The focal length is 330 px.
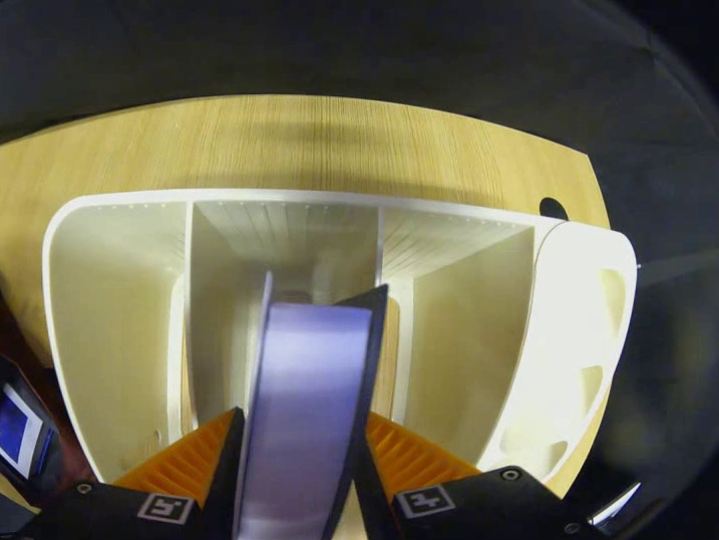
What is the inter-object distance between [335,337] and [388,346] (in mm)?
210

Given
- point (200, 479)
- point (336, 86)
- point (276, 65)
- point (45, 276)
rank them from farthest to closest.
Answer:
point (336, 86) → point (276, 65) → point (45, 276) → point (200, 479)

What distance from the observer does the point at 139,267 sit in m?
0.202

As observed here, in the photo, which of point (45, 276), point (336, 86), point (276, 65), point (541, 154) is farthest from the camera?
point (541, 154)

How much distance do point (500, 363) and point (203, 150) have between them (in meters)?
0.352

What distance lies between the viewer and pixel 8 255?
23.4 cm

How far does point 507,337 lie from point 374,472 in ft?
0.363

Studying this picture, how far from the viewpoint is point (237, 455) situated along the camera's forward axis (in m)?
0.099

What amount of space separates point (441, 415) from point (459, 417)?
31mm

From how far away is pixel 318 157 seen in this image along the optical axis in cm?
32.0

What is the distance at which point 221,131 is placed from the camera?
309 mm

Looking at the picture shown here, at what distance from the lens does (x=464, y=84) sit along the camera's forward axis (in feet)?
0.857

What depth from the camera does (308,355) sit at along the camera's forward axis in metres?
0.105

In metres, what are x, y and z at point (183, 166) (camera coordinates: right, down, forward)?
(-0.183, -0.132, 0.295)

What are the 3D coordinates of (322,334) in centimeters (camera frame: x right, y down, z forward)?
(-1.2, 2.5, 10.8)

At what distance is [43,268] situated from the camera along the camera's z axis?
10.4 centimetres

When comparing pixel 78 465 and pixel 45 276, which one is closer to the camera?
pixel 45 276

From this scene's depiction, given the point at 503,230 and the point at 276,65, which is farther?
the point at 276,65

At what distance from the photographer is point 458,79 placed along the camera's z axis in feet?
0.829

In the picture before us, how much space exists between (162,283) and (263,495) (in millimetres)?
230

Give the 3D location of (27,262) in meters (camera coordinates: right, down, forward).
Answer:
(-0.404, -0.017, 0.241)

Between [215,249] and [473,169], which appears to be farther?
[473,169]

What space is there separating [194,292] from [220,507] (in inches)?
3.93
